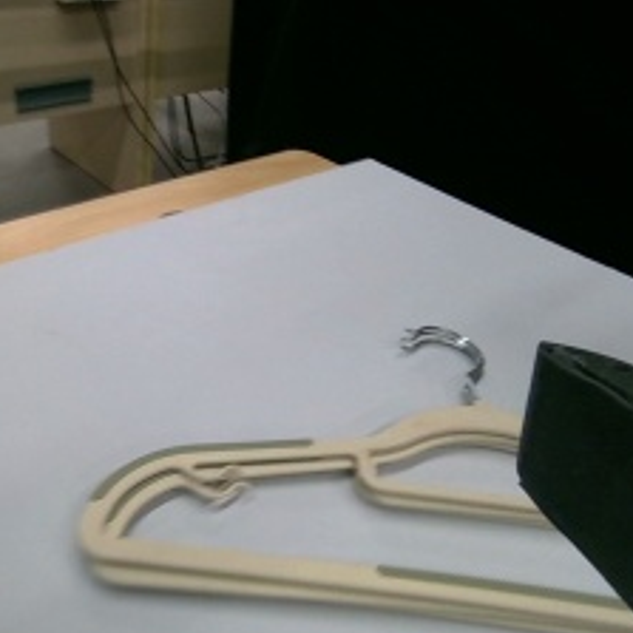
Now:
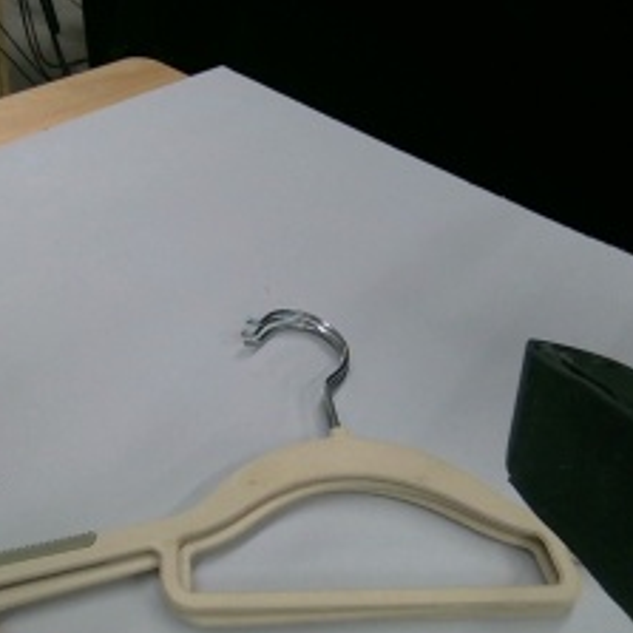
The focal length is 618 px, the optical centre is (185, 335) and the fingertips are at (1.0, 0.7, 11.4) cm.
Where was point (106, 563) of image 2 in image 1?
[320, 459]
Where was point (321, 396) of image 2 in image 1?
[462, 387]
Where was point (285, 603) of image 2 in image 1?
[447, 496]
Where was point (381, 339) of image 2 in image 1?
[508, 354]
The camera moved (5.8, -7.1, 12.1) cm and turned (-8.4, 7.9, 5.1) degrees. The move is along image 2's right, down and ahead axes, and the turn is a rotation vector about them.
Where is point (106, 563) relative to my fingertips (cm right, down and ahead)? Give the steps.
Match in image 1: (320, 459)
Lens distortion: small
Corrected for the turn = (320, 459) rotated by (8.4, -7.9, -5.1) degrees = (237, 357)
Shift in y = 357 - 563 = -206 px
Pixels from centre = 357 - 335 = 22 px
Depth = (focal length × move down - pixels from centre × move ahead) / shift = (618 × (-7.1) - 22 × 12.1) / (-206) = (-4387.8 - 266.2) / (-206) = -4654 / (-206) = 22.6 cm
Right of the camera = (x - centre x) × depth / focal length = (106 - 185) × 22.6 / 618 = -2.9 cm
Down from the camera = (y - centre y) × depth / focal length = (563 - 335) × 22.6 / 618 = 8.3 cm
From the fingertips = (right, down, depth) - fingertips = (-2.9, 8.3, 22.6) - (1.0, 0.7, 11.4) = (-3.9, 7.6, 11.2) cm
Between the fingers? no
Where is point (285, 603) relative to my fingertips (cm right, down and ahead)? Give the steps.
Match in image 1: (447, 496)
Lens distortion: small
Corrected for the turn = (447, 496) rotated by (8.4, -7.9, -5.1) degrees = (355, 379)
Shift in y = 379 - 603 = -224 px
Pixels from centre = 379 - 335 = 44 px
Depth = (focal length × move down - pixels from centre × move ahead) / shift = (618 × (-7.1) - 44 × 12.1) / (-224) = (-4387.8 - 532.4) / (-224) = -4920.2 / (-224) = 22.0 cm
Right of the camera = (x - centre x) × depth / focal length = (285 - 185) × 22.0 / 618 = 3.6 cm
Down from the camera = (y - centre y) × depth / focal length = (603 - 335) × 22.0 / 618 = 9.5 cm
From the fingertips = (right, down, depth) - fingertips = (3.6, 9.5, 22.0) - (1.0, 0.7, 11.4) = (2.6, 8.8, 10.6) cm
Between the fingers? no
